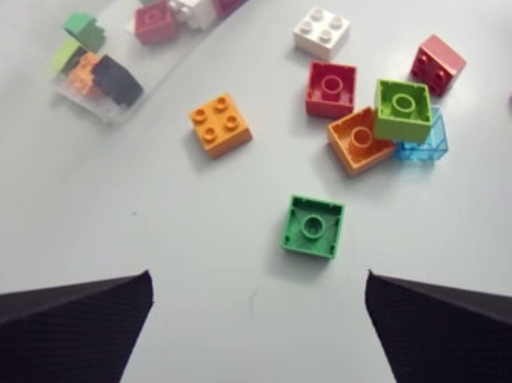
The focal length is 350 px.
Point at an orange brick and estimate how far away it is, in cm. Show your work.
Pixel: (222, 131)
Endpoints: (206, 103), (231, 149)
Size in pixels = √((231 − 206)² + (149 − 103)²) = 52 px
Actual size ≈ 3.6 cm
Distance = focal length × actual size ÷ size in pixels = 350 × 3.6 ÷ 52 = 24.2 cm
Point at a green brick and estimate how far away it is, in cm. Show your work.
Pixel: (311, 233)
Endpoints: (286, 221), (339, 232)
Size in pixels = √((339 − 286)² + (232 − 221)²) = 54 px
Actual size ≈ 3.3 cm
Distance = focal length × actual size ÷ size in pixels = 350 × 3.3 ÷ 54 = 21.4 cm
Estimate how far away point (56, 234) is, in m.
0.246
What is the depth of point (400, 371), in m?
0.082
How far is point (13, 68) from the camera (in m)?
0.309
